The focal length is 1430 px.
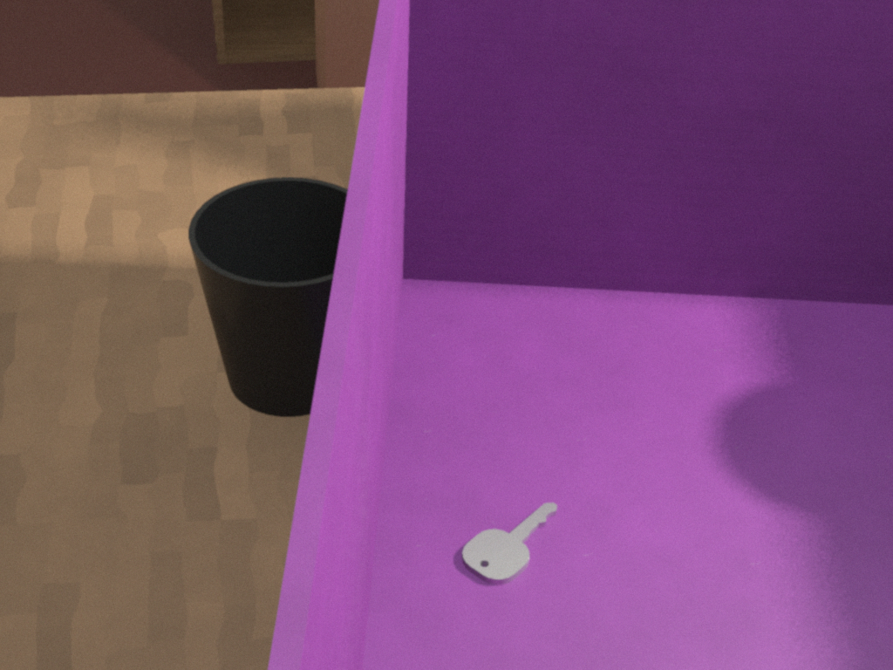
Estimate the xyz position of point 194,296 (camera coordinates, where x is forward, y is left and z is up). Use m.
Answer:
(0.774, 0.136, 0.021)

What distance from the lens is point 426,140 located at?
2.398 feet

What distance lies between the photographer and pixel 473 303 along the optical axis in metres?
0.772

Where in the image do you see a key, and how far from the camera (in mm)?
(503,549), 628 mm

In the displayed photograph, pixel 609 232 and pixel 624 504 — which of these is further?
pixel 609 232

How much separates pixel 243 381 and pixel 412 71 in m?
0.174

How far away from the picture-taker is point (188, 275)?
78.8 cm

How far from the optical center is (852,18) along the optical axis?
0.680 meters

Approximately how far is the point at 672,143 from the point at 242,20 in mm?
1987

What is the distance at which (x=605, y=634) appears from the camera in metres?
0.598

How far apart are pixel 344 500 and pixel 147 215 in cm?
44.9

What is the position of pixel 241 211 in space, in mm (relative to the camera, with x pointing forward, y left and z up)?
(700, 101, 61)

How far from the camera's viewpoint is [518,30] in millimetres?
690

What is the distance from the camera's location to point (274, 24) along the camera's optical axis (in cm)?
258.6

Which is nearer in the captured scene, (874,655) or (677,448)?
(874,655)

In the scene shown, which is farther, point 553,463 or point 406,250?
point 406,250

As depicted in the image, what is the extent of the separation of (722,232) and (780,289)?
0.051 meters

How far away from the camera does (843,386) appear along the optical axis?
72.9 cm
